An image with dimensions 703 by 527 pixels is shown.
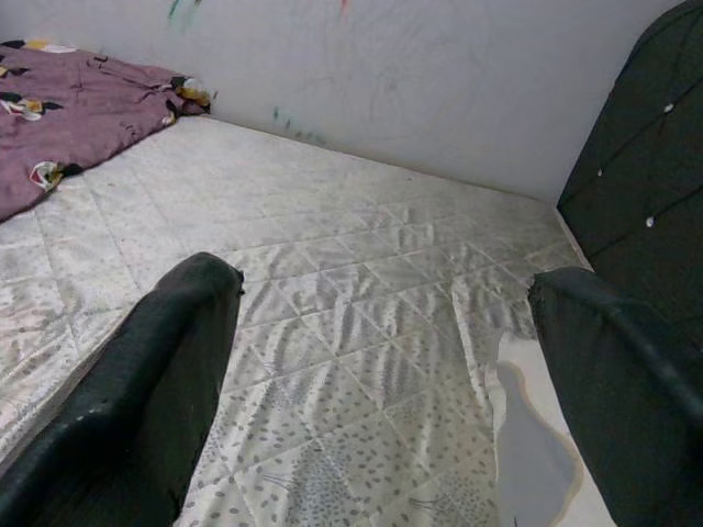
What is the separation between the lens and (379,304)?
28.73 inches

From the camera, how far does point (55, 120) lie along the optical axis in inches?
39.74

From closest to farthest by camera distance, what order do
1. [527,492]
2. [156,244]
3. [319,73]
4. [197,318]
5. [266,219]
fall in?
[197,318] < [527,492] < [156,244] < [266,219] < [319,73]

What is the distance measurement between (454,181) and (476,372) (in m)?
0.715

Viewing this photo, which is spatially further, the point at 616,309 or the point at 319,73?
the point at 319,73

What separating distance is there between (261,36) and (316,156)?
34.7 cm

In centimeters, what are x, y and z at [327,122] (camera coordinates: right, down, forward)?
(-7.1, -38.6, 125.7)

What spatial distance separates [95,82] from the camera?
1.182 m

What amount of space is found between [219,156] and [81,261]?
19.33 inches

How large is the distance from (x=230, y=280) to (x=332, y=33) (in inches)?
47.80

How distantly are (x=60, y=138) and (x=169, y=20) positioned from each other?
48.6 cm

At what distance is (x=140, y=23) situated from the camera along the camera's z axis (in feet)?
3.994

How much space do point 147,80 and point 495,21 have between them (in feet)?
3.051

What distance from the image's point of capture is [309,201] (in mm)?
980

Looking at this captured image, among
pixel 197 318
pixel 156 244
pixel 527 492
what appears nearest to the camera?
pixel 197 318

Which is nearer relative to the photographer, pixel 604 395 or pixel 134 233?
pixel 604 395

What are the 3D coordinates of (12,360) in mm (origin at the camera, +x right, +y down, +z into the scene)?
(-390, 117, 508)

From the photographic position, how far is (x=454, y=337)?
2.299ft

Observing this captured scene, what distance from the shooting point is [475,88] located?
1152mm

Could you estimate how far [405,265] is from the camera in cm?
84.3

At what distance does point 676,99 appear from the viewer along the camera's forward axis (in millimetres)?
831

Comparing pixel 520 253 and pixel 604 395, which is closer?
pixel 604 395

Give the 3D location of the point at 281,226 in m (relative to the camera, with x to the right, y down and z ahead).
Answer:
(-0.139, -0.062, 0.870)
